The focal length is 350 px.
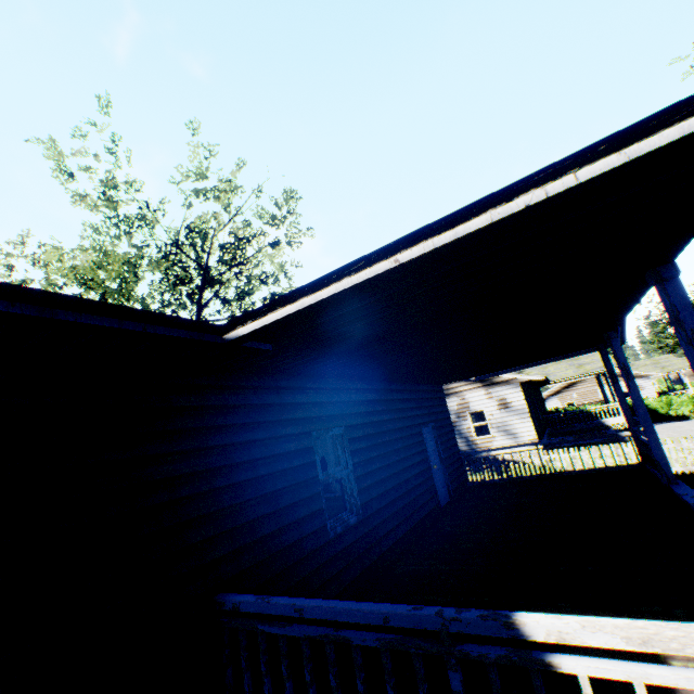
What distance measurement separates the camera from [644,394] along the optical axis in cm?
3594

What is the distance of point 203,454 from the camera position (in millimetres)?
3918

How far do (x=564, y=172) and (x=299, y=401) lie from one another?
463 centimetres

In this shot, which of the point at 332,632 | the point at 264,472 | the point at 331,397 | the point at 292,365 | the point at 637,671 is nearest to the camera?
the point at 637,671

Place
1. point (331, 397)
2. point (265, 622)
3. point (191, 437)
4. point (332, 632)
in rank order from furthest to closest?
point (331, 397) > point (191, 437) > point (265, 622) > point (332, 632)

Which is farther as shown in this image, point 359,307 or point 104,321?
point 359,307

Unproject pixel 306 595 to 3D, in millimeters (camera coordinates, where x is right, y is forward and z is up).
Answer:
(-533, 4551, -3264)

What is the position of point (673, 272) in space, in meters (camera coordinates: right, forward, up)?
(3.59, 3.81, 0.81)

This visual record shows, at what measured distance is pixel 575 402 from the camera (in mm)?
38969

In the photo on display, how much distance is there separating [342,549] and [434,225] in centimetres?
516

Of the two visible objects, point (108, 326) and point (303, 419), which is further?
point (303, 419)

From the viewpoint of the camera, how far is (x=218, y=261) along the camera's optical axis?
76.6 feet

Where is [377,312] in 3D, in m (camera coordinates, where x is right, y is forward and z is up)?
(0.31, 3.49, 0.34)

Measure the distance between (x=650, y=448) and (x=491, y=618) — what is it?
7.89m

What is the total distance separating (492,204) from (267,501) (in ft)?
13.8

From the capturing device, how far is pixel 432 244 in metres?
2.14

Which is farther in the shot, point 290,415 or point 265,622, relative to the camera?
point 290,415

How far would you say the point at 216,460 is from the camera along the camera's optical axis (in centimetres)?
404

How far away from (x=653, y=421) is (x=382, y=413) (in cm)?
3112

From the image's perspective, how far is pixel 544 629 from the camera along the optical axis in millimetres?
2090

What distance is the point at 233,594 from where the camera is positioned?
3510 millimetres

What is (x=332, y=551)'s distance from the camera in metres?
5.22

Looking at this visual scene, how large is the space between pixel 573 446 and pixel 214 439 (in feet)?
78.9
